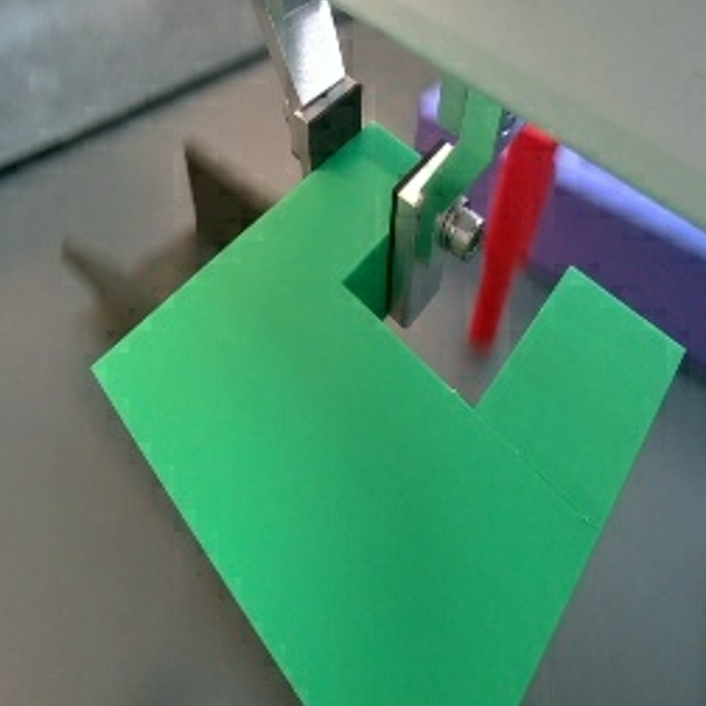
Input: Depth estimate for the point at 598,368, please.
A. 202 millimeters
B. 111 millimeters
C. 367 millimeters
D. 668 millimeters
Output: B
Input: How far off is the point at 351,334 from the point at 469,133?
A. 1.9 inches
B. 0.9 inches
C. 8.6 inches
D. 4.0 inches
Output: A
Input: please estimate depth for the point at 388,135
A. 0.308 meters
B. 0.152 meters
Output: B
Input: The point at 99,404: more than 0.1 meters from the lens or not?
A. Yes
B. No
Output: A
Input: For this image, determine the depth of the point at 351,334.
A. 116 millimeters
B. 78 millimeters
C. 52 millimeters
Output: A
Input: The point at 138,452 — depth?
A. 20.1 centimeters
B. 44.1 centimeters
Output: A
